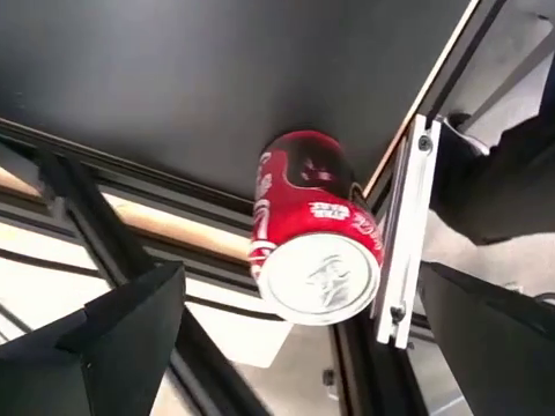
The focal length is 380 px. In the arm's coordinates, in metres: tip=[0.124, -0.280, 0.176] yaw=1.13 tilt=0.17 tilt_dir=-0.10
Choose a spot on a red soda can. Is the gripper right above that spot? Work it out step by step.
Red soda can: pixel (317, 240)
Where the gripper would land: (269, 116)
Gap right in the image ≈ 0.015 m
Gap up in the image ≈ -0.024 m
Image right, in the arm's axes = (cos(yaw), sin(yaw)) = (cos(1.13), sin(1.13)) = (0.427, 0.904)
Image up, in the arm's axes = (-sin(yaw), cos(yaw)) = (-0.904, 0.427)
Move = gap right × image right + gap up × image up = 0.015 × (0.427, 0.904) + (-0.024) × (-0.904, 0.427) = (0.028, 0.003) m
Goal = tip + move = (0.124, -0.280) + (0.028, 0.003) = (0.152, -0.277) m
Distance to move = √(0.028² + 0.003²) = 0.028 m
Lined up (within 0.02 m)? 0.028 ≥ 0.02, so no
